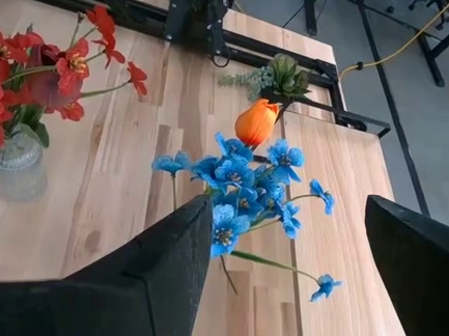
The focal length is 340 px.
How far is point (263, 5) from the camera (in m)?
2.537
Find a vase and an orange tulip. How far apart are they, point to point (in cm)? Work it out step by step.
Vase: at (24, 186), depth: about 43.5 cm
Orange tulip: at (254, 122), depth: about 29.8 cm
Gap in the image plane: about 31.3 cm
Depth gap = 43.5 - 29.8 = 13.7 cm
Distance = sqrt(gap in the image plane^2 + depth gap^2) = sqrt(31.3^2 + 13.7^2) = 34.2 cm
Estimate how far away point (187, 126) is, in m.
0.634
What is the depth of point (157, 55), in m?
0.693
